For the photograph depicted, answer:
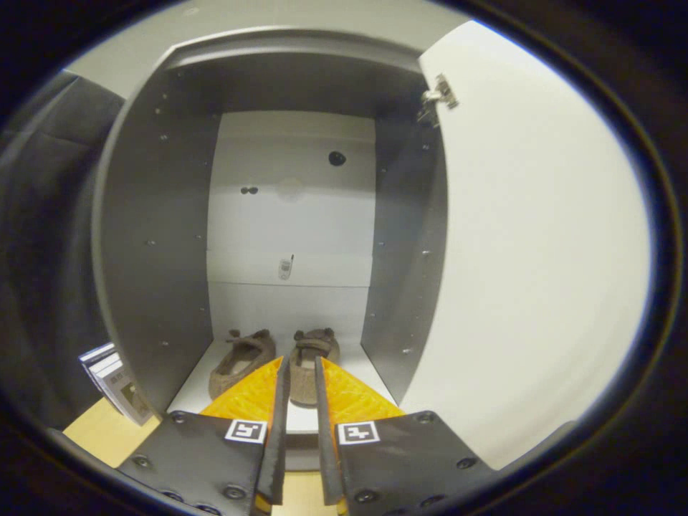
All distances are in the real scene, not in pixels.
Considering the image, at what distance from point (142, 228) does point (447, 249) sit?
36.7cm

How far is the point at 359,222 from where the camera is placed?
0.483 meters

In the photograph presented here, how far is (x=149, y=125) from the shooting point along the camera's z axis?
0.542 ft

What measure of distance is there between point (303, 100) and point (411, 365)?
58.6 cm

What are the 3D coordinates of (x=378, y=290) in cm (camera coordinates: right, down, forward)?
(6.9, 7.2, 45.1)

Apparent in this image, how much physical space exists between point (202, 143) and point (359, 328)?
563 mm

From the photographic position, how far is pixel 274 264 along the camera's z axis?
1.514 feet

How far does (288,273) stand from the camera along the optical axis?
469 millimetres

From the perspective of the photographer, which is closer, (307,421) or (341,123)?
(307,421)

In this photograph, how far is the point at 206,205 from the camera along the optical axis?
0.407 metres

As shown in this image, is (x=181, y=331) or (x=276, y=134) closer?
(x=181, y=331)

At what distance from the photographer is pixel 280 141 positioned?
1.426 ft

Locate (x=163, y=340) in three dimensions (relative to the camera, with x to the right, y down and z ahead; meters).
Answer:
(-0.253, 0.134, 0.241)

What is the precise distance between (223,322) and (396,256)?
0.396 metres

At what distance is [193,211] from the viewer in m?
0.356

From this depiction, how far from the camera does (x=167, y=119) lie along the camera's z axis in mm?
200

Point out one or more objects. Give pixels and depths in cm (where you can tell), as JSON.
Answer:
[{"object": "dark curtain", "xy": [35, 251]}, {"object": "shoe cabinet", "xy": [150, 236], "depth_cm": 22.7}, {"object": "door hinge", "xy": [438, 97]}]
